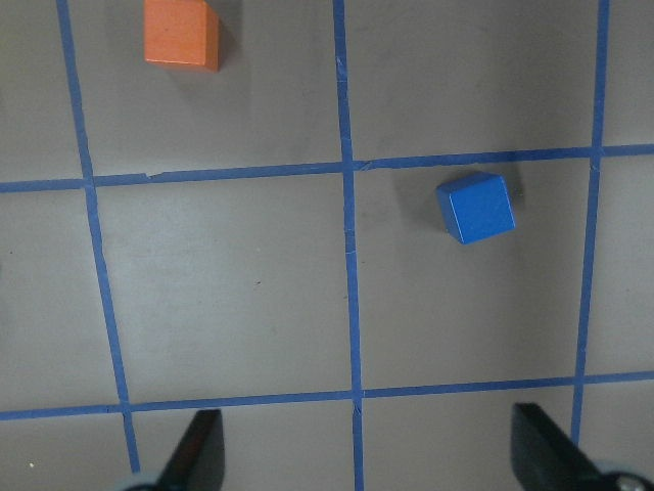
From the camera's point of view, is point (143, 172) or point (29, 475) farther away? point (29, 475)
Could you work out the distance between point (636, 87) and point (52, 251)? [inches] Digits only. 22.8
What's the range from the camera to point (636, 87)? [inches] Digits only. 17.3
